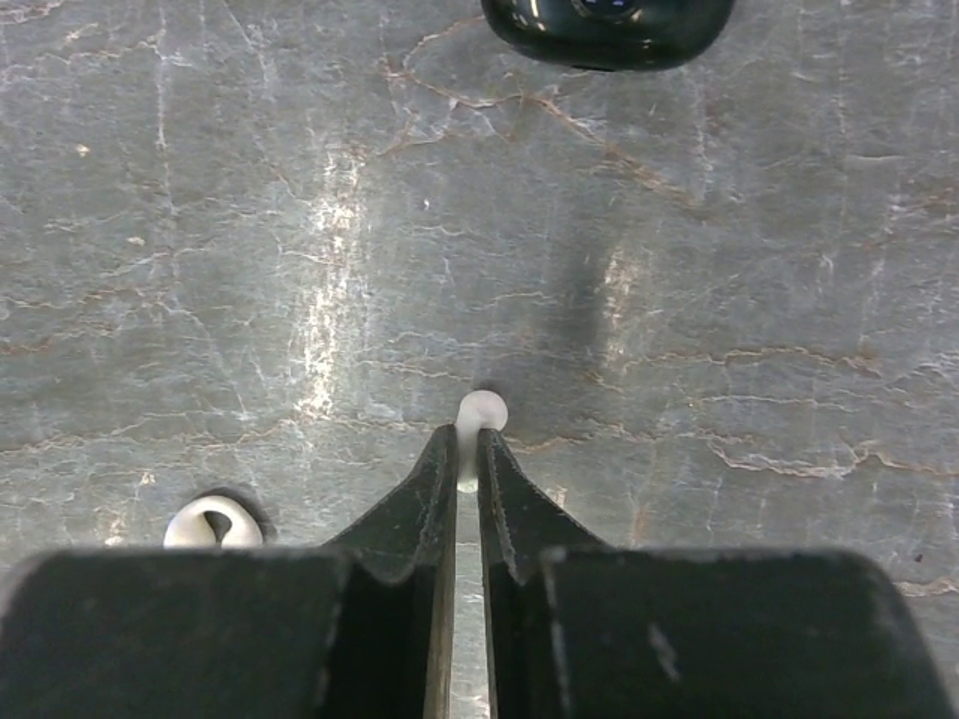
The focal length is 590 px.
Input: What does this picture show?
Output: A dark gripper reaches over a grey, veined stone-like surface where there are two small white objects resembling earbuds and a shiny dark case-like object.
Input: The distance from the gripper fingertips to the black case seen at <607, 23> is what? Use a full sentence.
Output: The separation between the fingertips and the black case seen at <607, 23> measures 9.9 centimeters.
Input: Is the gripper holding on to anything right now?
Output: A small white object that looks like an earbud is between the tips of the gripper's fingers.
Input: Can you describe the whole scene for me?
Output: The view looks down on a grey stone-like surface crossed with white and rusty-brown veins, with patches of light reflecting off it. A dark two-fingered gripper comes in from the bottom edge, with a small white earbud-like piece at its fingertips. Another curved white piece sits at the lower left, partly hidden by the gripper, and a glossy, very dark green or black rounded object is cut off by the top edge.
